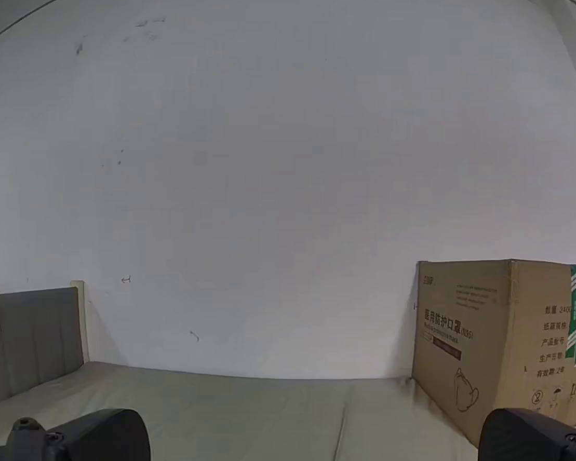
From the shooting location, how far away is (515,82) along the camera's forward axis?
1.204m

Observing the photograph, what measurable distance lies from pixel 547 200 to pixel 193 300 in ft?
5.848

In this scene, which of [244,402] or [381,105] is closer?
[244,402]

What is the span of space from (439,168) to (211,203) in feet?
3.238

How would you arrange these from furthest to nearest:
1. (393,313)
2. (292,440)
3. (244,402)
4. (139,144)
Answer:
(139,144), (393,313), (244,402), (292,440)

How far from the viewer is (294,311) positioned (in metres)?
1.136

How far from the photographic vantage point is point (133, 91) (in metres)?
1.294

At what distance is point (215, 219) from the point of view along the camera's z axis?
1.196 meters

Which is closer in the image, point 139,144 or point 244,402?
point 244,402

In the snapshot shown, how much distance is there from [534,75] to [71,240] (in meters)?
2.689

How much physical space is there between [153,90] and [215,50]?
35.8 cm

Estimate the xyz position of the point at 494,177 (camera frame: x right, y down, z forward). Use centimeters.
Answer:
(95.3, -28.5, 115.5)

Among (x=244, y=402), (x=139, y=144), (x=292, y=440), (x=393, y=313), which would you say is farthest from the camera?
(x=139, y=144)

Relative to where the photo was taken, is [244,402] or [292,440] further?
[244,402]

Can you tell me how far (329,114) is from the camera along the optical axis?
1.228 meters

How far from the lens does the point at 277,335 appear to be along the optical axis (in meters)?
1.125

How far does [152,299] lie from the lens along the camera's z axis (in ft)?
3.827

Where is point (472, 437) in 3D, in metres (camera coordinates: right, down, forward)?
(0.483, 0.531, 0.534)

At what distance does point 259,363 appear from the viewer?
1.112 meters

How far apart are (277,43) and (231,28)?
0.910ft

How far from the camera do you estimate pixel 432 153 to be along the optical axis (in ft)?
3.875

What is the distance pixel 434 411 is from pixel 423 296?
0.453 metres

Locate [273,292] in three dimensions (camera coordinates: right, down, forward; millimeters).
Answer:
(-57, 244, 1149)
